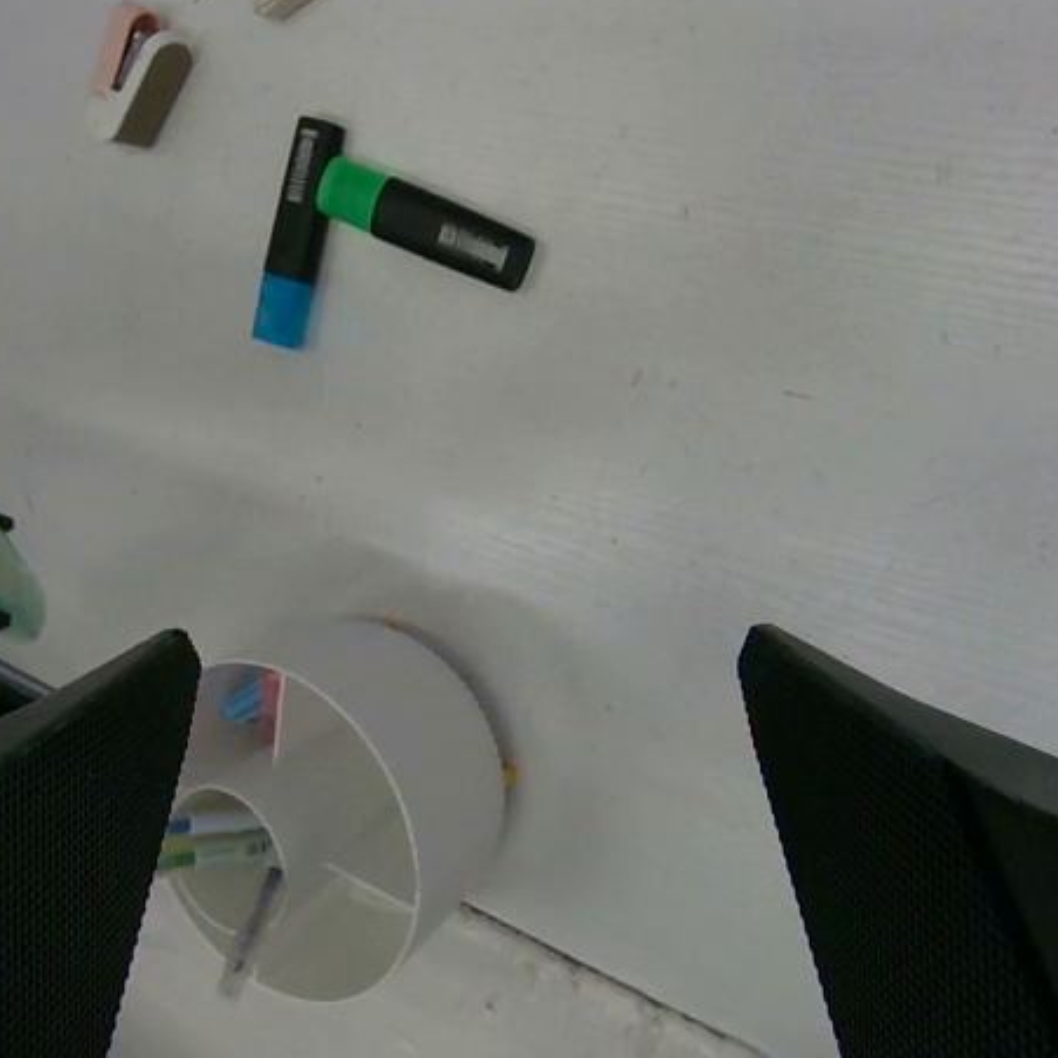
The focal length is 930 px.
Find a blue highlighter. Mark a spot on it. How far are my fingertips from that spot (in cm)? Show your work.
Where the fingertips would meet: at (469, 620), depth ≈ 14.9 cm
Blue highlighter: at (296, 249), depth ≈ 42.7 cm
Forward = object depth - fingertip depth = 42.7 - 14.9 = 27.8 cm
Right of the fingertips ≈ -8.3 cm
Down from the fingertips ≈ -13.8 cm
Distance = √(forward² + right² + down²) = √(27.8² + (-8.3)² + (-13.8)²) = 32.1 cm
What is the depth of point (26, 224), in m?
0.538
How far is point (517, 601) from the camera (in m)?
0.416
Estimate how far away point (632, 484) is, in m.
0.381
